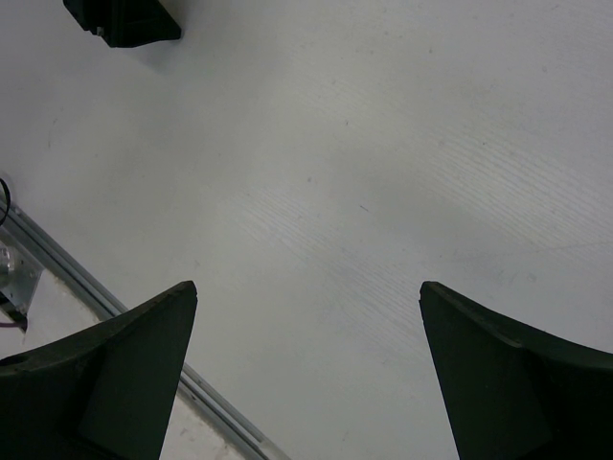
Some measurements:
Q: So how much further back is the spot at pixel (x=56, y=69) than the spot at pixel (x=431, y=378), then? In centimeters, please. Just the number.
A: 16.6
Q: how far away is the spot at pixel (x=397, y=81) from the camera in this shot
In centimeters, please. Just the number.
A: 33.5
Q: How far back from the lens is the spot at pixel (x=260, y=262)? In centimeters, please. Just the number.
A: 40.1
Q: Could you work out the distance between the spot at pixel (x=123, y=156) and the spot at pixel (x=431, y=378)? In centimeters, please. Just the number.
A: 43.2
